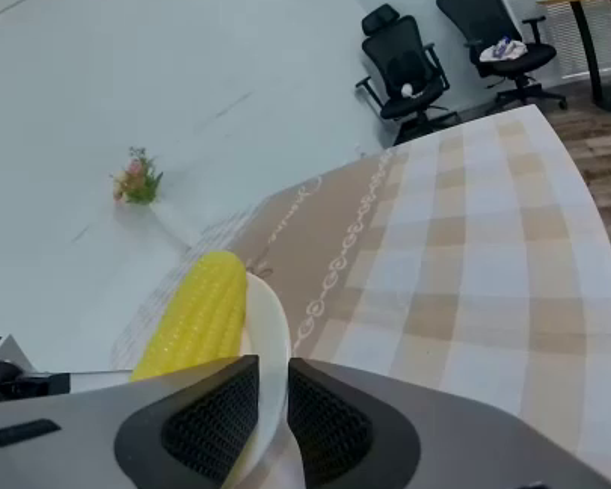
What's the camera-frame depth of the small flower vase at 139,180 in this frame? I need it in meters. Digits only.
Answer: 0.555
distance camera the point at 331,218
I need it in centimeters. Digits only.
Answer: 29.6
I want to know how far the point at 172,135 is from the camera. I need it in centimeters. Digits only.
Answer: 71.9
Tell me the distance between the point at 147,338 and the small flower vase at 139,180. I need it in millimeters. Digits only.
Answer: 453
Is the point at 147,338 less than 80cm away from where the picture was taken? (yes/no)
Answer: yes
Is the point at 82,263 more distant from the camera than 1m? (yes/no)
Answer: no
